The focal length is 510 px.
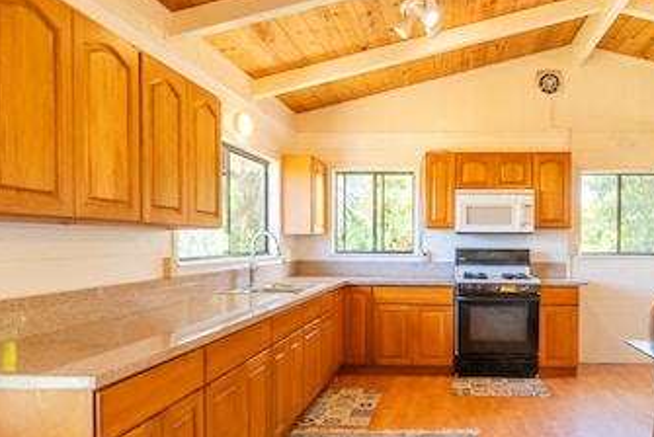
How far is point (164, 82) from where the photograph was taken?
243cm

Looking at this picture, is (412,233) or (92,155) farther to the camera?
(412,233)

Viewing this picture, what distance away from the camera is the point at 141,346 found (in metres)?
1.81

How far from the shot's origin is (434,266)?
494 cm

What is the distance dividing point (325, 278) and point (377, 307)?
0.60m

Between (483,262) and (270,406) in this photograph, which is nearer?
(270,406)

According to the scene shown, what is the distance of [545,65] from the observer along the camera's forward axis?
484 centimetres

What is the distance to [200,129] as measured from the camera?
274cm

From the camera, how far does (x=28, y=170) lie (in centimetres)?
166

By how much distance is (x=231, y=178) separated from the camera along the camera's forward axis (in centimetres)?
400

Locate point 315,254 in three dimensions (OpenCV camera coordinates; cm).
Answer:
(-7, 37, 519)

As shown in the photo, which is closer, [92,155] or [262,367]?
[92,155]

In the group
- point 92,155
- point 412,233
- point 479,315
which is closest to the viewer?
point 92,155

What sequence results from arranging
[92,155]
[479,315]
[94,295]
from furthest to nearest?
[479,315] → [94,295] → [92,155]

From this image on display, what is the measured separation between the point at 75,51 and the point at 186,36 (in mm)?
1222

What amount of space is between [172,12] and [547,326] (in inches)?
142

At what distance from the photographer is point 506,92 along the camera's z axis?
16.1ft

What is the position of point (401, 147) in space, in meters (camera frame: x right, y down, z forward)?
(0.78, -0.70, 5.08)

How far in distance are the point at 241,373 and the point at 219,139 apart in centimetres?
128

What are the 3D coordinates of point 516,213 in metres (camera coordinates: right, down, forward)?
(1.77, -0.05, 4.49)

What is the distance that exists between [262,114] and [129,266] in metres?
2.10

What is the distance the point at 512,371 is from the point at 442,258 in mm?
1300

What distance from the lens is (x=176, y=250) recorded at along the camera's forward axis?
122 inches
